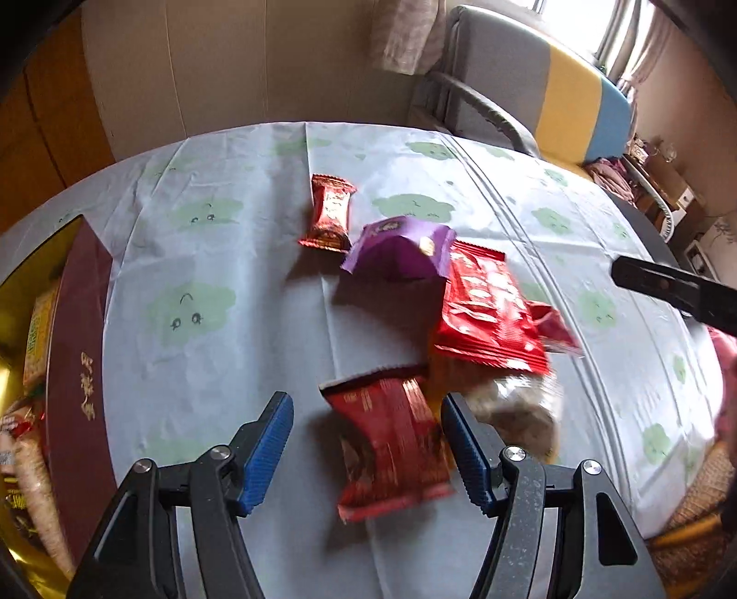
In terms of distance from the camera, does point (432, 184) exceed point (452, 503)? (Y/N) Y.
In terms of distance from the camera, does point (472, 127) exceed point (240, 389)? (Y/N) Y.
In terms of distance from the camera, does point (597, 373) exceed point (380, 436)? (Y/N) Y.
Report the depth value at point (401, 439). 106 millimetres.
